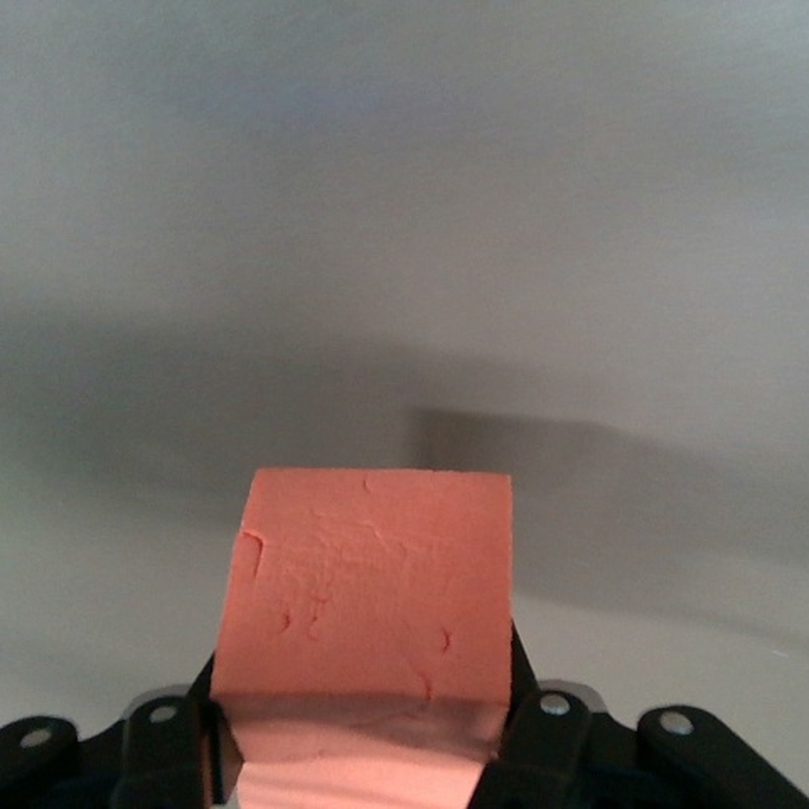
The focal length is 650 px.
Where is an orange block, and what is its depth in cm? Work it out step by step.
Pixel: (363, 678)
Opposite edges: (220, 638), (510, 641)
Apparent size = √((510 − 220)² + (641 − 638)²) = 290 px
Physical size ≈ 6.0 cm
Distance = focal length × physical size / apparent size = 650 × 6.0 / 290 = 13.4 cm
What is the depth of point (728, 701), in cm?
24.3
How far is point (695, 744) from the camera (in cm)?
10.1
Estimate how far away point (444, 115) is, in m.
0.160
